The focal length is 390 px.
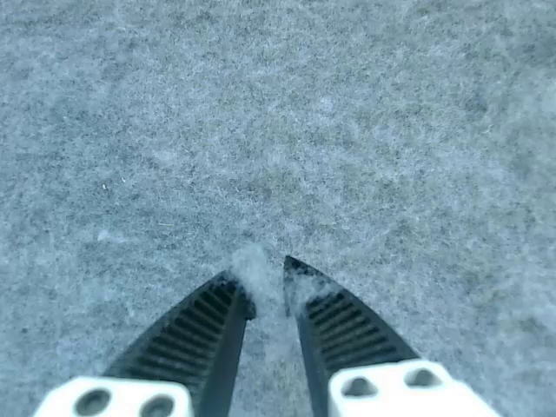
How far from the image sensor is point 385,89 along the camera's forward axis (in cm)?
15.3

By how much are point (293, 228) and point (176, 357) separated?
0.070 metres

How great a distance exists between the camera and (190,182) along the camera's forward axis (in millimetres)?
154

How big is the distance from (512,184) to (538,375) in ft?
0.214

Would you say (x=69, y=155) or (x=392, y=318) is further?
(x=69, y=155)

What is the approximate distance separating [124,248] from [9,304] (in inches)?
1.98

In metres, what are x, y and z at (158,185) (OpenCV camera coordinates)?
(-0.047, -0.009, 0.155)

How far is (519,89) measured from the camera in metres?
0.147

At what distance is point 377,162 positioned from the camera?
0.148 m

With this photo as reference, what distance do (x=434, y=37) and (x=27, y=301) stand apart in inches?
7.41

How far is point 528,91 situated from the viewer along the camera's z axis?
0.481 feet

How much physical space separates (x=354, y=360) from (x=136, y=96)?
0.437ft

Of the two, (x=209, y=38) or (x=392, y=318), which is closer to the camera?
(x=392, y=318)

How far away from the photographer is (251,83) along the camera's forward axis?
159mm

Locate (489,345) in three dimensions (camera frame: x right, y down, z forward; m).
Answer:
(0.072, 0.046, 0.133)

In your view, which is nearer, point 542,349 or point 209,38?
point 542,349

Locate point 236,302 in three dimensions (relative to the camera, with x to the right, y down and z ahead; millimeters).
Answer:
(-12, 27, 114)

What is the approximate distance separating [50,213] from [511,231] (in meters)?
0.174

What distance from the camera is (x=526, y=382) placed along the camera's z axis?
13.0 cm

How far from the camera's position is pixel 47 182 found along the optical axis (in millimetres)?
160

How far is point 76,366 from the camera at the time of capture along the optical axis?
146mm
